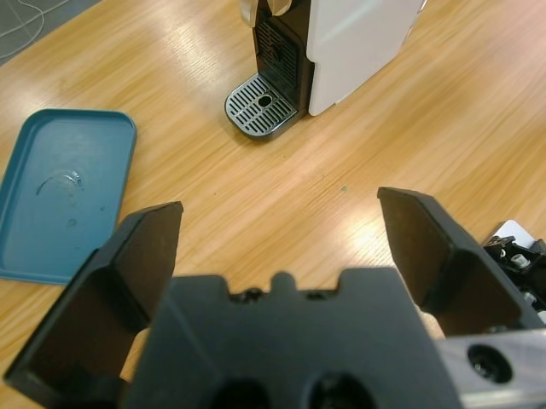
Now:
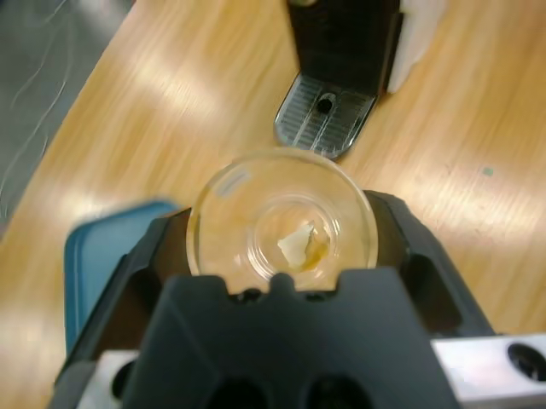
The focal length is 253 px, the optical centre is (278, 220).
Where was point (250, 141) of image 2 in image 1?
[206, 104]
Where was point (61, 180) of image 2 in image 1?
[40, 69]
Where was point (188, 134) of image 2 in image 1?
[161, 78]
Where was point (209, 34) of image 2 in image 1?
[211, 14]
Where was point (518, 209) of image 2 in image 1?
[352, 217]
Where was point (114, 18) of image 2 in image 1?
out of view
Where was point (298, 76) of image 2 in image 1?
[256, 73]
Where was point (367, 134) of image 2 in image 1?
[286, 134]
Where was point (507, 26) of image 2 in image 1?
[404, 104]
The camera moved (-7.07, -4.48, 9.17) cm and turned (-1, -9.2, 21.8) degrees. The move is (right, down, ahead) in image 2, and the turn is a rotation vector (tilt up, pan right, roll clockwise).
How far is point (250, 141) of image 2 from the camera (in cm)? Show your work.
In image 1: (206, 104)
Lens distortion: small
Without the rotation = (206, 104) rotated by (1, 9.2, -21.8) degrees = (210, 130)
Parallax in x = 210 - 250 = -40 px
Pixels from centre = 210 - 278 = -68 px
Depth = (focal length * move right - pixels from centre * move ahead) / parallax = (253 * (-7.07) - (-68) * 9.17) / (-40) = (-1788.71 - (-623.56)) / (-40) = -1165.15 / (-40) = 29.1 cm
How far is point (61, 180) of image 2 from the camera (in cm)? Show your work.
In image 1: (40, 69)
Lens distortion: too large to triangulate
Depth by eye ~ 35.1 cm
